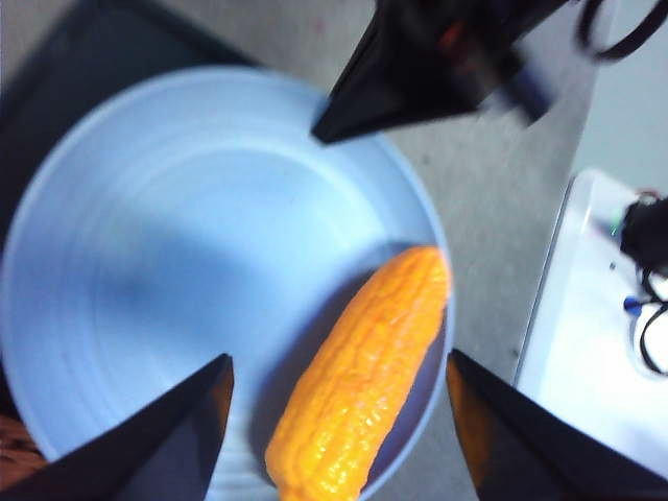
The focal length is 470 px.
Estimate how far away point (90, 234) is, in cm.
22.1
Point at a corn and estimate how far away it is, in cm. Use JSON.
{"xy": [360, 377], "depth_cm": 21.8}
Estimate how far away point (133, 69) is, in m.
0.319
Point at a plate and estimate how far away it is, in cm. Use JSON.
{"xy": [188, 261], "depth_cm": 24.2}
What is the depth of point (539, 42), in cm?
45.6
